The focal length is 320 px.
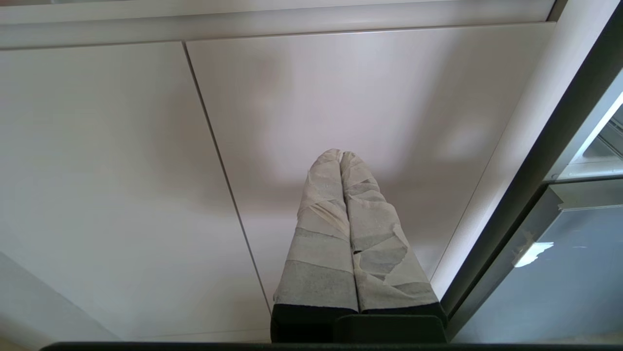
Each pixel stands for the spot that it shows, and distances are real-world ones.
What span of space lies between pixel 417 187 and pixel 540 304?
1.899ft

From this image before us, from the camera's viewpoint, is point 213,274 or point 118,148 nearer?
point 118,148

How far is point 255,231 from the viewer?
67.2cm

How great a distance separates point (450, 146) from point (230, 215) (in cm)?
41.7

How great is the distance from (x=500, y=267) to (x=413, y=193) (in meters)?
0.300

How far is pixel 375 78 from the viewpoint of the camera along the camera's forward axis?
427mm

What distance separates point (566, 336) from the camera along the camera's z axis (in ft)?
3.574

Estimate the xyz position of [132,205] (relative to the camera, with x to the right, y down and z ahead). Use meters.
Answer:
(-0.321, 0.047, 0.587)

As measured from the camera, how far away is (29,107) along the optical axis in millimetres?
424

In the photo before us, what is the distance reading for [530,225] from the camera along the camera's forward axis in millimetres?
616

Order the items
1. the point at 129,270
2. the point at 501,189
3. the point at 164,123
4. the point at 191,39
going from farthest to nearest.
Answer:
the point at 129,270, the point at 501,189, the point at 164,123, the point at 191,39

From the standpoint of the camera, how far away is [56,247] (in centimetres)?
67.6

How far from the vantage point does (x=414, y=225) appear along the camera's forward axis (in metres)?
0.694

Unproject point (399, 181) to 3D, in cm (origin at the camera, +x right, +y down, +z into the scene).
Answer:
(16.5, 0.2, 58.2)

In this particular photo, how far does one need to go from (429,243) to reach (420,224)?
0.100 m

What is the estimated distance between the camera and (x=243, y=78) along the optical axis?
0.414 meters

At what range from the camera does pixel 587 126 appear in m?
0.495

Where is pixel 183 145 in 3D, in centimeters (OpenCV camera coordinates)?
(-18.9, -5.2, 48.9)

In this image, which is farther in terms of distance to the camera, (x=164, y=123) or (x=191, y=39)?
(x=164, y=123)

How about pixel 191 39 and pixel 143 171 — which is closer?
pixel 191 39

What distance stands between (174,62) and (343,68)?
20.9 cm

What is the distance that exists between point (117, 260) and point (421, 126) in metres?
0.697

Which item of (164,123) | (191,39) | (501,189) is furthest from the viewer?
(501,189)
